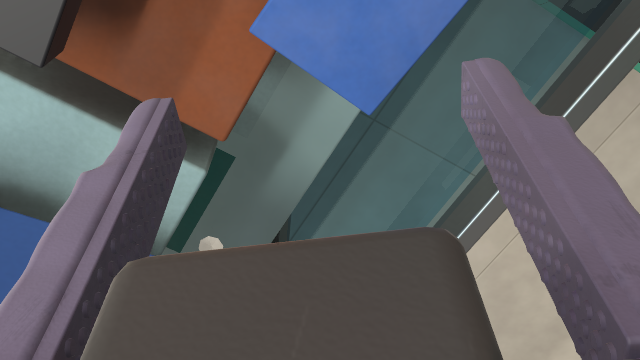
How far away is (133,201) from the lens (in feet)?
0.413

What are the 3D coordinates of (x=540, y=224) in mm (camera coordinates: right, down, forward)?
(41, 8, 108)

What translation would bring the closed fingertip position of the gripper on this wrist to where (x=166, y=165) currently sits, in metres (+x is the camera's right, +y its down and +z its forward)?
(-0.040, 0.018, -0.016)

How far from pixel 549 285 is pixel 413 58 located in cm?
28.9

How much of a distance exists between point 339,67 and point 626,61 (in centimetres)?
19.1

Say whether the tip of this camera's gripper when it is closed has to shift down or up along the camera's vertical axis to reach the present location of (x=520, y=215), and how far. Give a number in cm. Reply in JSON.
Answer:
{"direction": "down", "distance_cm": 2.9}

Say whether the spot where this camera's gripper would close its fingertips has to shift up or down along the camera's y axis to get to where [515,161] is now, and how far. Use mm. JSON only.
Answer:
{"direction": "down", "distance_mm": 18}

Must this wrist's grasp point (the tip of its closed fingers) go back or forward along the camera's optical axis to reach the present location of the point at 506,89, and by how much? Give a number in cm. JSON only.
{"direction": "back", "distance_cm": 2.6}

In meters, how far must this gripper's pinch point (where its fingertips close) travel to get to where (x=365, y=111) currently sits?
0.234

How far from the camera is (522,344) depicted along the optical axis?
1.713 metres

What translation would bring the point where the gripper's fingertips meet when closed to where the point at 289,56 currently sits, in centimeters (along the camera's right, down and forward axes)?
(-2.0, -5.9, 21.1)

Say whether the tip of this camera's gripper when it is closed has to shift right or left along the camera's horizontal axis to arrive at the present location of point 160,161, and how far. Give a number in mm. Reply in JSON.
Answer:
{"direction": "left", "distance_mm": 40}

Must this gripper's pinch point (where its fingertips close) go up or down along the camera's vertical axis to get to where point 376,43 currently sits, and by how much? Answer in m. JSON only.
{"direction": "up", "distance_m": 0.066}

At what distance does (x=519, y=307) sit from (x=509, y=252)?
20.4cm

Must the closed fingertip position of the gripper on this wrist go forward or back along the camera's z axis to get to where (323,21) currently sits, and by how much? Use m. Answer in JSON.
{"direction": "forward", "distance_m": 0.199}

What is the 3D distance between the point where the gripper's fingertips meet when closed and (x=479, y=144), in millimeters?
47

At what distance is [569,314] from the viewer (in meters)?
0.096

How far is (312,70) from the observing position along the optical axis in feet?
1.255

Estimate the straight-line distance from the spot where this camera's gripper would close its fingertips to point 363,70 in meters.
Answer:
0.223

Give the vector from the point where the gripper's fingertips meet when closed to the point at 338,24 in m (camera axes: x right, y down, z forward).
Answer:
(0.012, -0.077, 0.200)
